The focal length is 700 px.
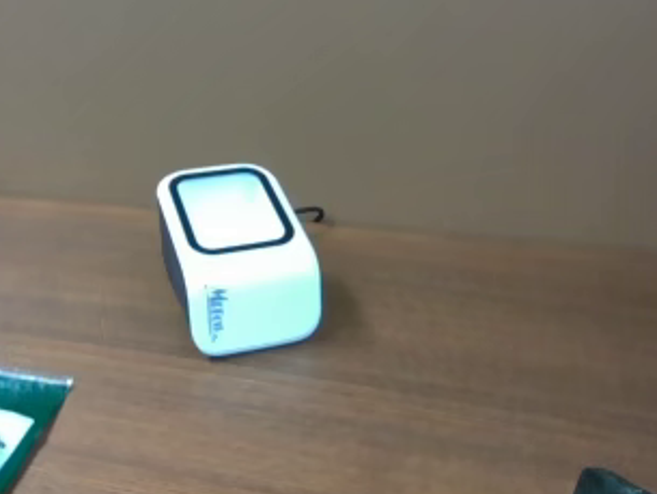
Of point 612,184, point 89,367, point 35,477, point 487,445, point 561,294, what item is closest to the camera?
point 35,477

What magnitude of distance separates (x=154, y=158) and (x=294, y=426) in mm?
347

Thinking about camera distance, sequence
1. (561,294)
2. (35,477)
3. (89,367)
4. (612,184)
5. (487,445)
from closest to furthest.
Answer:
(35,477) → (487,445) → (89,367) → (561,294) → (612,184)

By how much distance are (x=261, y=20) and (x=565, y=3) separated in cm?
23.2

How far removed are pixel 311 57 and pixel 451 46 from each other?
11.2 centimetres

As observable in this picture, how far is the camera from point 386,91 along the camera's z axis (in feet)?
1.946

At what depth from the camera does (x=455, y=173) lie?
619mm

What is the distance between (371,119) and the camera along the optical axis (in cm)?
60.6

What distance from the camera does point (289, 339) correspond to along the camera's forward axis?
458 mm

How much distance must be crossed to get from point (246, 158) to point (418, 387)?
11.49 inches

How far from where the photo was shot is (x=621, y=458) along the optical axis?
0.387m

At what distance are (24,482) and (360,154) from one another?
391 millimetres

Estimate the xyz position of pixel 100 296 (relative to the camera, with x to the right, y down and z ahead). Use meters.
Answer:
(-0.173, 0.037, 0.509)

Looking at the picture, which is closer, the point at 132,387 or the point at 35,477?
the point at 35,477

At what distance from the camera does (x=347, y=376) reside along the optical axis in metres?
0.438

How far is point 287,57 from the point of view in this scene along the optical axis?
590mm

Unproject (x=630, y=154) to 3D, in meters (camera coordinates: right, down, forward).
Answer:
(0.236, -0.074, 0.593)

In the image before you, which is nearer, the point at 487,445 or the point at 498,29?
the point at 487,445

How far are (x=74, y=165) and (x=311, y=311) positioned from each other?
33.8cm

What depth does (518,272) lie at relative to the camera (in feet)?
1.888

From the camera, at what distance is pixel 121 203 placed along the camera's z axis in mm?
674

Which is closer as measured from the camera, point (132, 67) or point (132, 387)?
point (132, 387)

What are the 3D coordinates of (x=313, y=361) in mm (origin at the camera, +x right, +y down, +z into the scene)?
(-11, 73, 450)
